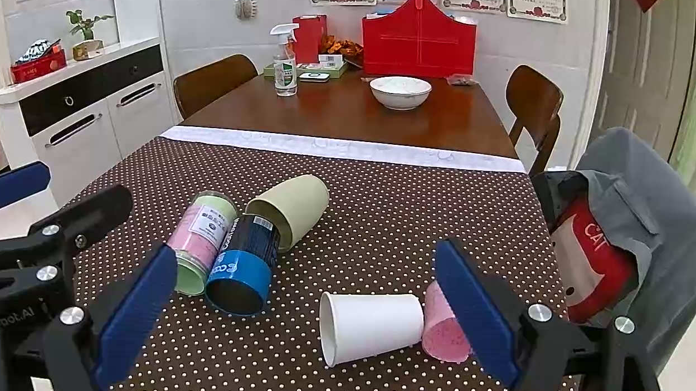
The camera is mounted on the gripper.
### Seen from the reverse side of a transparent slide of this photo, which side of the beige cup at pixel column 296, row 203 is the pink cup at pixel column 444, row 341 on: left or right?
left

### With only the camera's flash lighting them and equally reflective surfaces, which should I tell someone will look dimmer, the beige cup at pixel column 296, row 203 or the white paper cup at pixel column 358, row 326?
the beige cup

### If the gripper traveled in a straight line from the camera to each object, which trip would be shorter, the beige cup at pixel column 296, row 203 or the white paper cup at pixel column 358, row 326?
the white paper cup

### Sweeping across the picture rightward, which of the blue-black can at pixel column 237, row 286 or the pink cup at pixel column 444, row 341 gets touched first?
the blue-black can

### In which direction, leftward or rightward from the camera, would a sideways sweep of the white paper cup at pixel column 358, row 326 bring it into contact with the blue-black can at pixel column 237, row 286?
leftward

